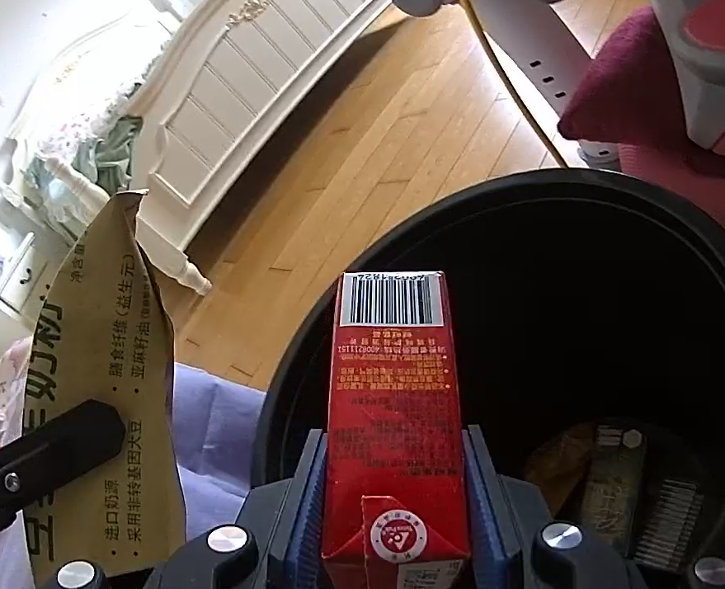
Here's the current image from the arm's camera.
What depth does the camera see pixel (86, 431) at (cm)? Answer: 12.7
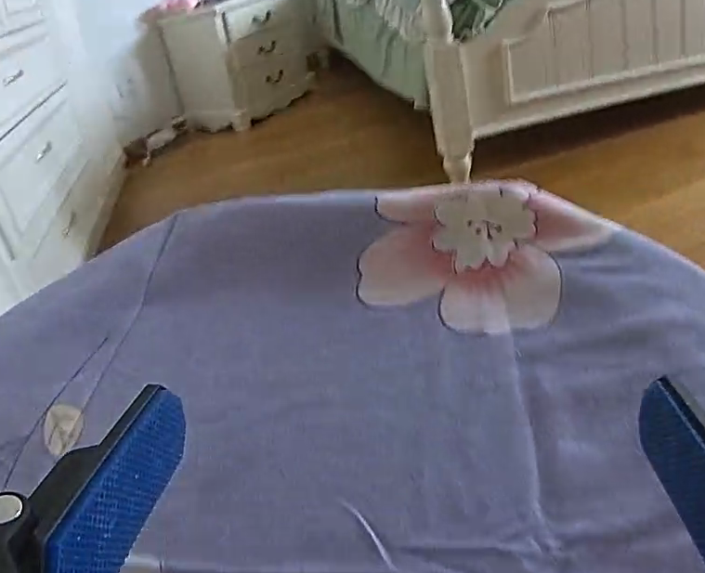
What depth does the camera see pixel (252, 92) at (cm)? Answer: 252.3
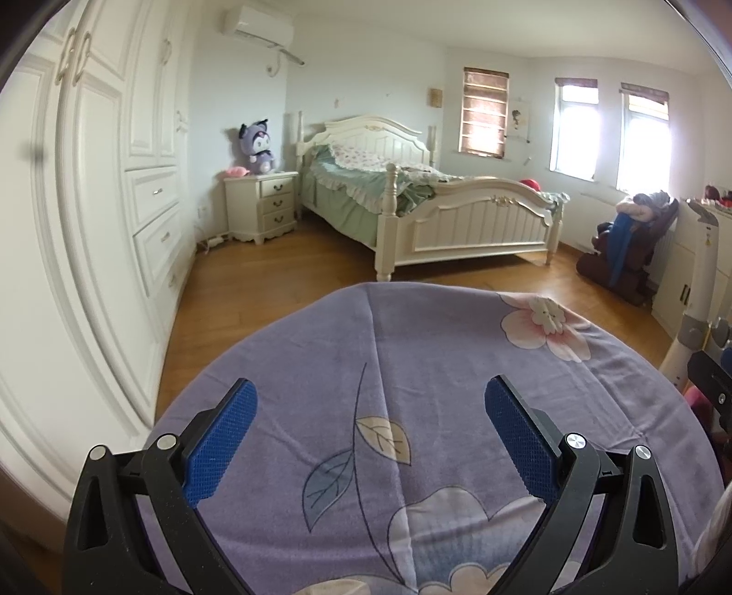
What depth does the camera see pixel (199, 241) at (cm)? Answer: 211.3
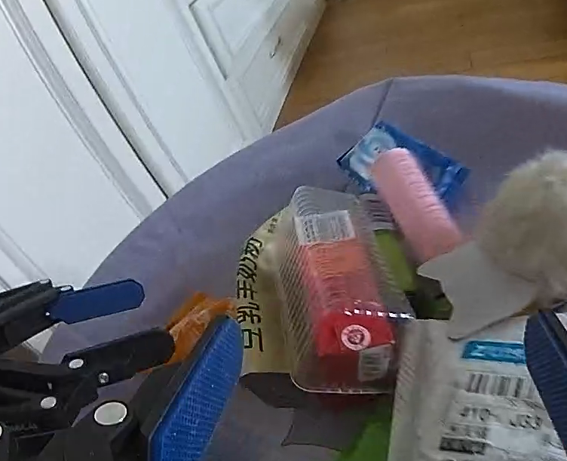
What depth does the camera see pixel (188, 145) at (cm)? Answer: 105.5
